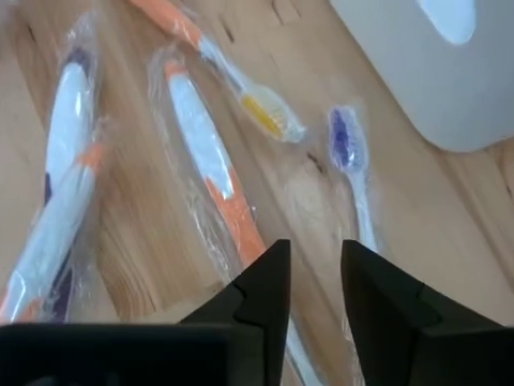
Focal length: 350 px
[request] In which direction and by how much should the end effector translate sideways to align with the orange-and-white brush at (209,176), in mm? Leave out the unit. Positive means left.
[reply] 42
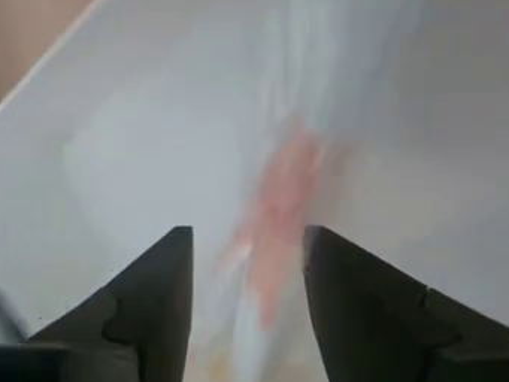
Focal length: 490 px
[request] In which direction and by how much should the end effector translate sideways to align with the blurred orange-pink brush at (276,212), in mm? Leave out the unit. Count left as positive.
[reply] -11
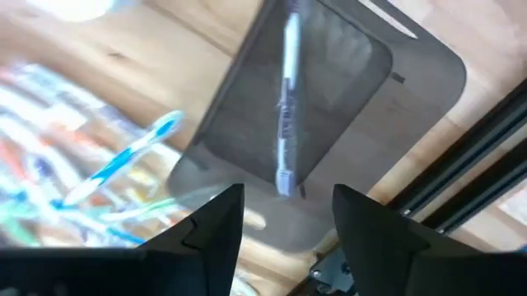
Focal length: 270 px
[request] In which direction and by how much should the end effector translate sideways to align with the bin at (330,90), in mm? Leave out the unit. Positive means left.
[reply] -50
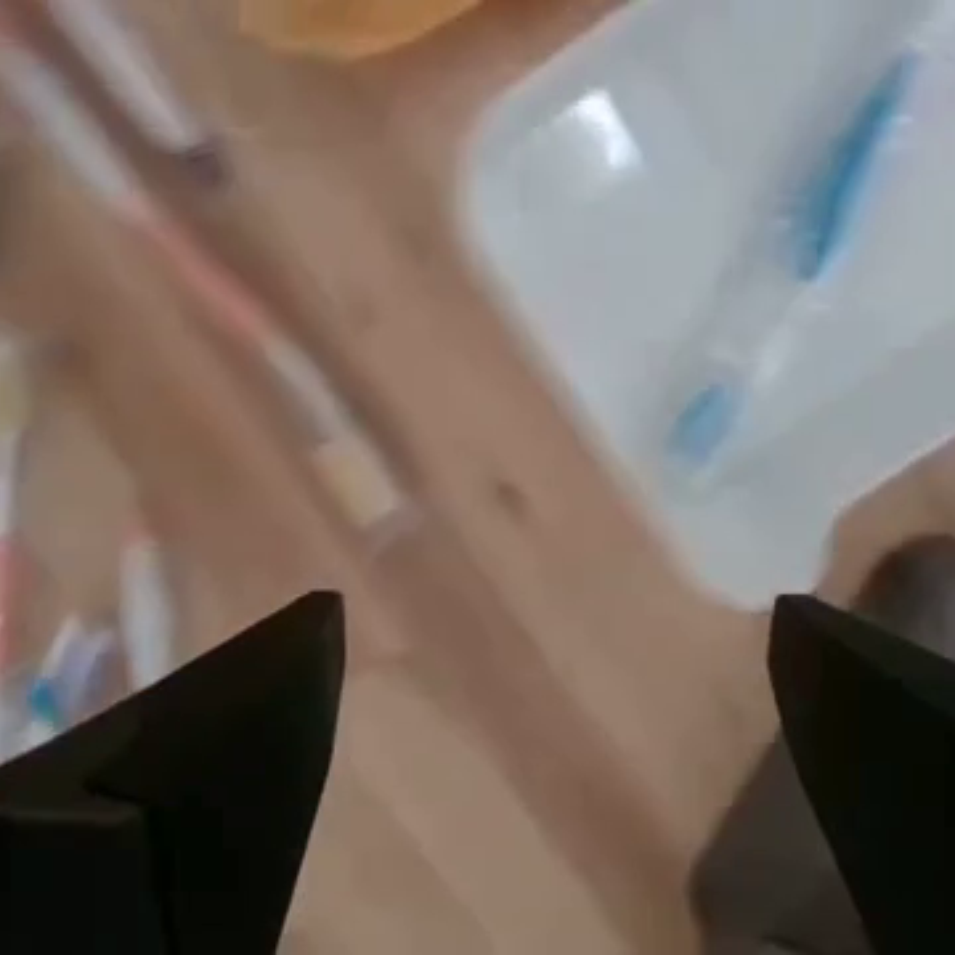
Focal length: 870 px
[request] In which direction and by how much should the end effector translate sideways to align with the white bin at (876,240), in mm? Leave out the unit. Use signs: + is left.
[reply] -111
